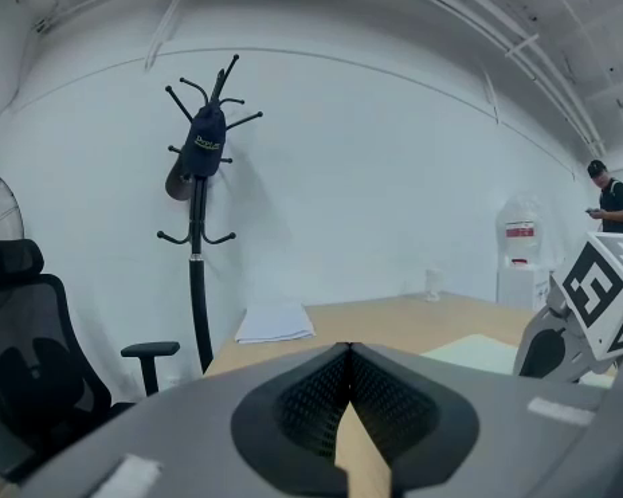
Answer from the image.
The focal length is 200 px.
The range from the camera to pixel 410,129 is 963 mm.
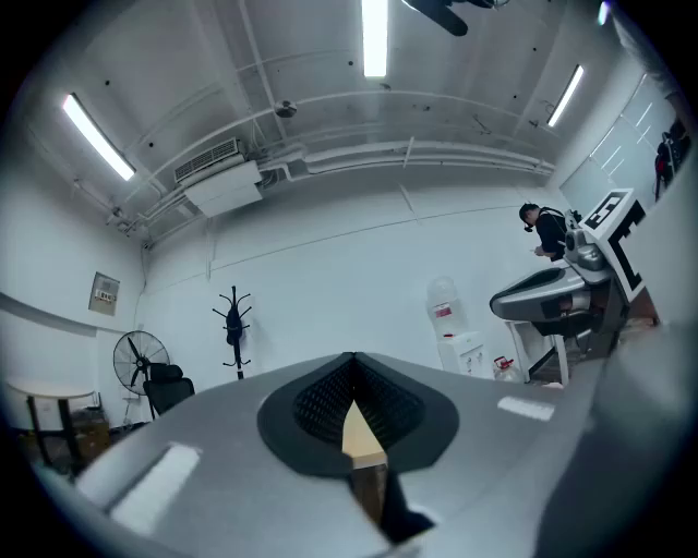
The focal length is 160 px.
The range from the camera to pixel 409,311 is 1409 mm.
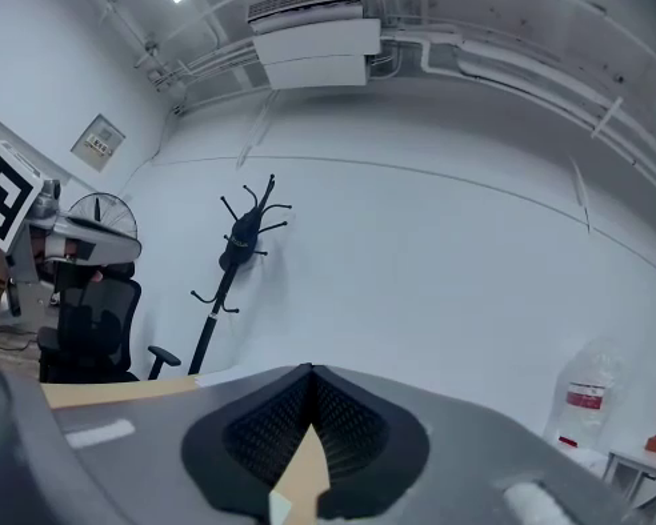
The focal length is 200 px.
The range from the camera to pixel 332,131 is 1347 mm.
